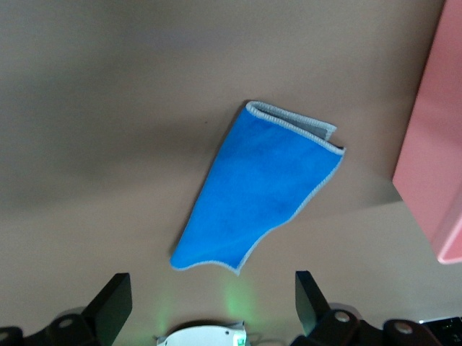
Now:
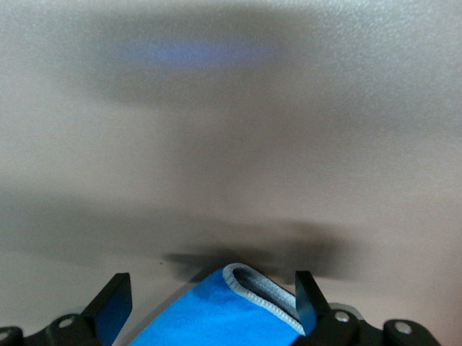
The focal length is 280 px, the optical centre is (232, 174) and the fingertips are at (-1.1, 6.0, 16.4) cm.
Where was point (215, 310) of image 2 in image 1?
[249, 133]
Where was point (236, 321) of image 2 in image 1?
[263, 141]
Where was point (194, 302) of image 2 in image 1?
[235, 134]
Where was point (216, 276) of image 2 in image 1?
[243, 112]
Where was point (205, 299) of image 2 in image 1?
[241, 129]
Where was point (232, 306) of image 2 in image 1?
[258, 127]
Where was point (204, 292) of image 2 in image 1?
[239, 125]
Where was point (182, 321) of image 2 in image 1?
[232, 151]
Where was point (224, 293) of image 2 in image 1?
[251, 120]
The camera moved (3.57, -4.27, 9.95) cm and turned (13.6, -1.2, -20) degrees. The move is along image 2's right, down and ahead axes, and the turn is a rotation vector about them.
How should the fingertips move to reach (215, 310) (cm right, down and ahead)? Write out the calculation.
Same point in image 1: (249, 133)
Lens distortion: small
Without the rotation = (249, 133) rotated by (-13.6, 1.2, 20) degrees = (256, 208)
Parallax in y = 208 − 310 = -102 px
Pixels from centre = 208 − 174 = 34 px
Depth = (focal length × move down − pixels from centre × move ahead) ÷ parallax = (280 × (-4.27) − 34 × 9.95) ÷ (-102) = (-1195.6 − 338.3) ÷ (-102) = -1533.9 ÷ (-102) = 15.0 cm
Right of the camera = (x − centre x) × depth ÷ focal length = (215 − 232) × 15.0 ÷ 280 = -0.9 cm
Down from the camera = (y − centre y) × depth ÷ focal length = (310 − 174) × 15.0 ÷ 280 = 7.3 cm
Offset = (right, down, depth) − fingertips = (-0.9, 7.3, 15.0) − (-1.1, 6.0, 16.4) = (0.2, 1.3, -1.4) cm
If I closed now, would that point be between the fingertips? maybe
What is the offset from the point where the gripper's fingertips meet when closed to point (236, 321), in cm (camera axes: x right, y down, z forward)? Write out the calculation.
Same point in image 1: (263, 141)
Lens distortion: small
Without the rotation = (263, 141) rotated by (-13.6, 1.2, 20) degrees = (267, 220)
Parallax in y = 220 − 321 = -101 px
Pixels from centre = 220 − 174 = 46 px
Depth = (focal length × move down − pixels from centre × move ahead) ÷ parallax = (280 × (-4.27) − 46 × 9.95) ÷ (-101) = (-1195.6 − 457.7) ÷ (-101) = -1653.3 ÷ (-101) = 16.4 cm
Right of the camera = (x − centre x) × depth ÷ focal length = (236 − 232) × 16.4 ÷ 280 = 0.2 cm
Down from the camera = (y − centre y) × depth ÷ focal length = (321 − 174) × 16.4 ÷ 280 = 8.6 cm
Offset = (right, down, depth) − fingertips = (0.2, 8.6, 16.4) − (-1.1, 6.0, 16.4) = (1.3, 2.6, 0.0) cm
If I closed now, would that point be between the fingertips? no
